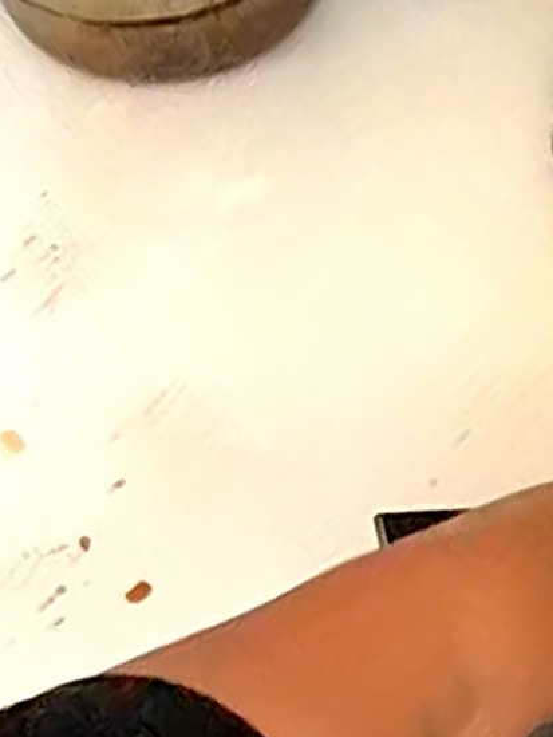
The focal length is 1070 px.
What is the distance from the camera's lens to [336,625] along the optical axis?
31.6cm

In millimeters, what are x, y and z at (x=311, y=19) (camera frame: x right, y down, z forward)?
(26, -262, 794)

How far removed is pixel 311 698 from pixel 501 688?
0.230 ft

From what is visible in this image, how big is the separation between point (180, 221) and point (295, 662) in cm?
63.4

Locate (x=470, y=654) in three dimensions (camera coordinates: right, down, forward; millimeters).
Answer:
(60, 89, 329)

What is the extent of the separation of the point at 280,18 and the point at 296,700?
58.8 cm

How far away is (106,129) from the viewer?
0.804 metres

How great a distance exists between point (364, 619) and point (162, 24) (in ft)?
1.580

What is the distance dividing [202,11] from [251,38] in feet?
0.289

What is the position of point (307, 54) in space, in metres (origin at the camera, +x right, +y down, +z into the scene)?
(0.024, -0.240, 0.809)

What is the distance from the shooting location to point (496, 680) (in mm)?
332

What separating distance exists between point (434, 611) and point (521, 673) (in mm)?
38

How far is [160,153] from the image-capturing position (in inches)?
33.17

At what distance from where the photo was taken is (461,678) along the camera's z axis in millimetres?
326

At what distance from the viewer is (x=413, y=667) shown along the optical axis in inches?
12.56

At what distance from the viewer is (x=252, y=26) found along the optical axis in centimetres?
75.5

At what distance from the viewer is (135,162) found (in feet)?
2.766

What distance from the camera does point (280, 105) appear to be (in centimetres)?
83.3
